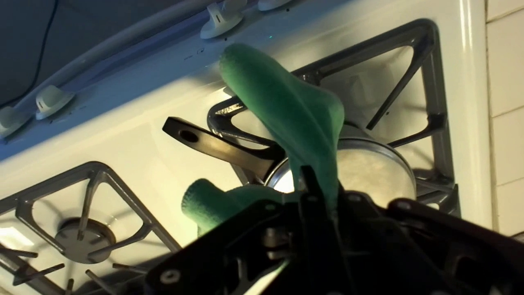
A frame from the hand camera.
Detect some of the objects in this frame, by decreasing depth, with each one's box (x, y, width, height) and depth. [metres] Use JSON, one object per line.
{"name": "white gas stove", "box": [0, 0, 492, 295], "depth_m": 0.373}
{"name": "metal saucepan", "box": [163, 117, 253, 90], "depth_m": 0.278}

